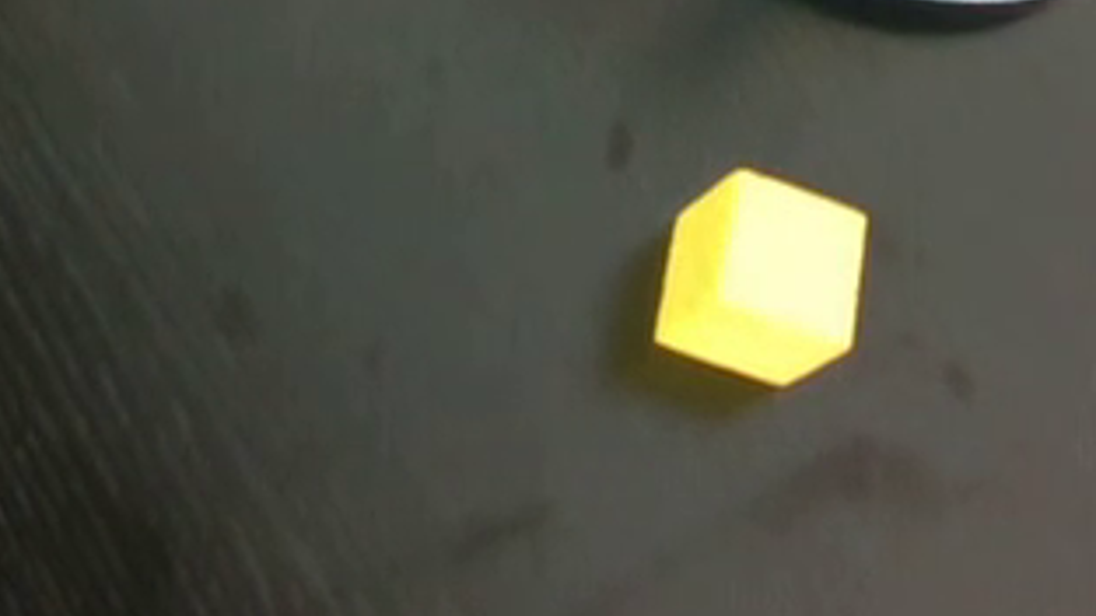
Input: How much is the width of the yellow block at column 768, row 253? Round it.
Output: about 4 cm
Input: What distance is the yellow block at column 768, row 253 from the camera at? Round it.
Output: about 48 cm
